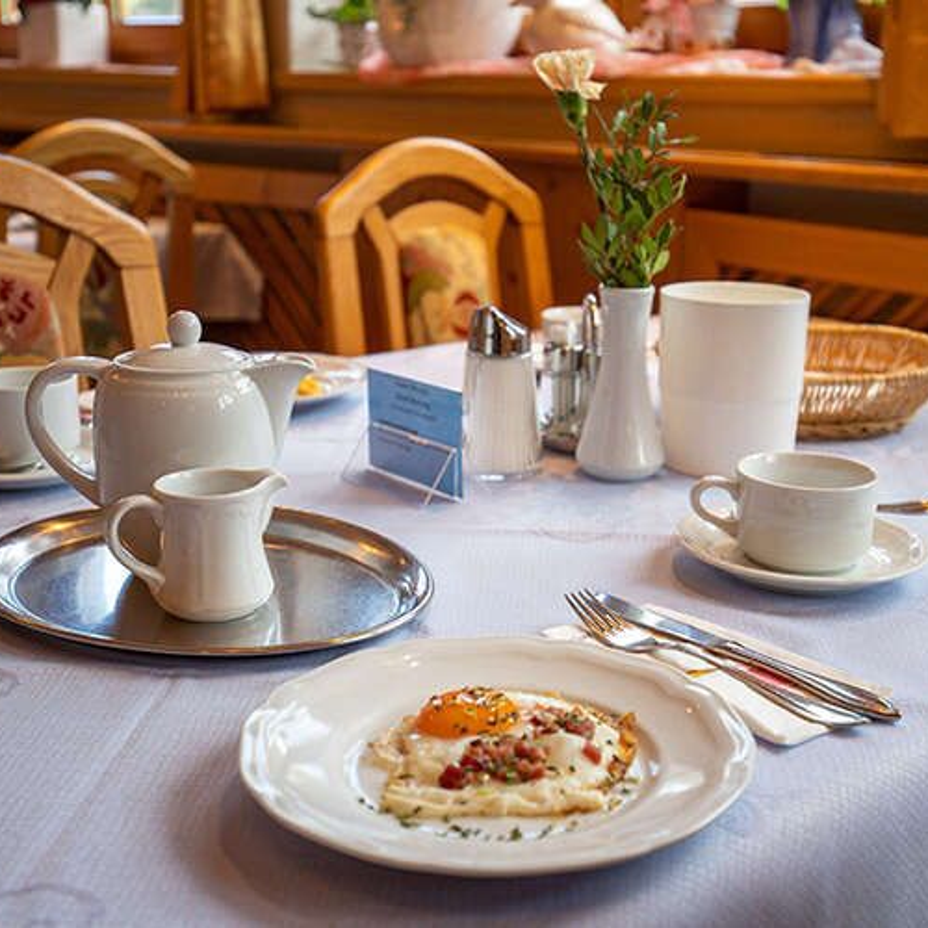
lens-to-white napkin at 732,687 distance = 106.5 centimetres.
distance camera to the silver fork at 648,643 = 112.1 centimetres.
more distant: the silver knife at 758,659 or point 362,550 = Point 362,550.
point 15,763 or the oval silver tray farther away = The oval silver tray.
